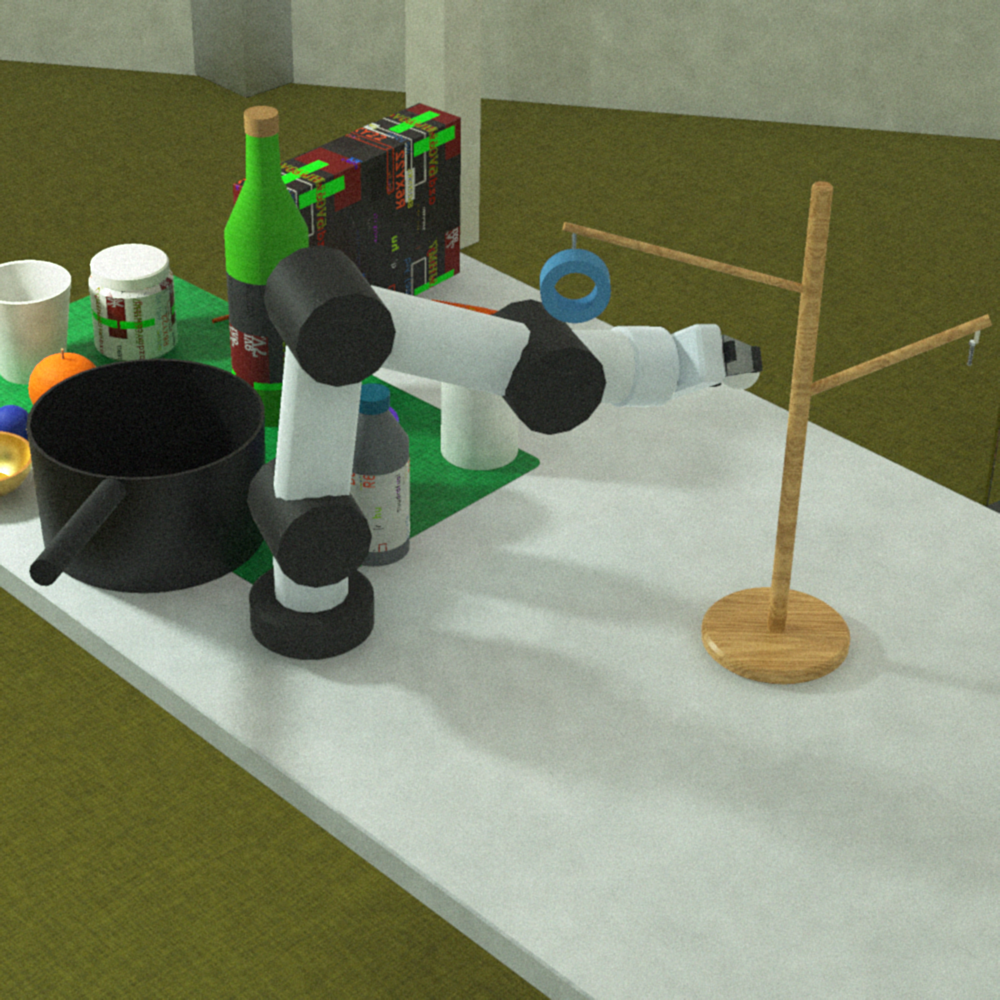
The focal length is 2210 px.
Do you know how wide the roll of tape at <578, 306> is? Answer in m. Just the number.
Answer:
0.05
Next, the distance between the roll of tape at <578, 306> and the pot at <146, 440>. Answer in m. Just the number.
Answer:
0.53
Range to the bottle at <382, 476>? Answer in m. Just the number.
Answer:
1.85
